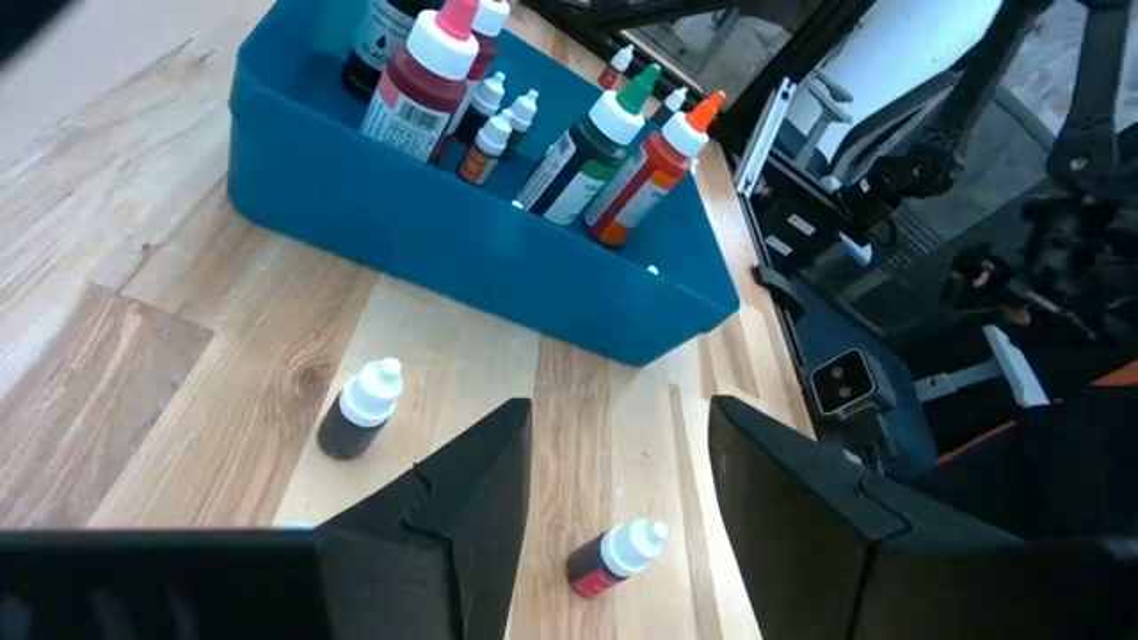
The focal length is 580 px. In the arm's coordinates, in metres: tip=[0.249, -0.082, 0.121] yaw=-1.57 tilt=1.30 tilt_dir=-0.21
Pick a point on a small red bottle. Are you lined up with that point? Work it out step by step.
Small red bottle: at (616, 552)
Where the gripper would land, going straight down: below the picture
Offset right in the picture ≈ 0.073 m
Offset up in the picture ≈ 0.040 m
Picture right, in the arm's axes = (cos(yaw), sin(yaw)) = (cos(-1.57), sin(-1.57)) = (0.001, -1.000)
Picture up, in the arm's axes = (-sin(yaw), cos(yaw)) = (1.000, 0.001)
Move = offset right * picture right + offset up * picture up = 0.073 * (0.001, -1.000) + 0.040 * (1.000, 0.001) = (0.040, -0.073) m
Goal = tip + move = (0.249, -0.082) + (0.040, -0.073) = (0.289, -0.155) m
Length of the move = sqrt(0.040^2 + (-0.073)^2) = 0.083 m
Lined up (within 0.02 m)? 0.083 >= 0.02, so no
